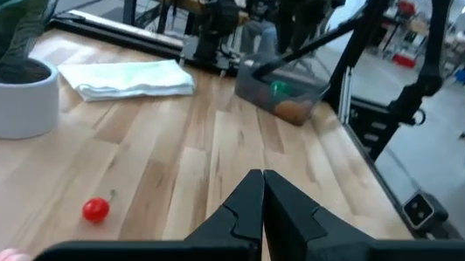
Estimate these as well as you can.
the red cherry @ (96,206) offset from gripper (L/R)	0.16 meters to the left
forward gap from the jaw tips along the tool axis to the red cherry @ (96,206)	0.15 meters
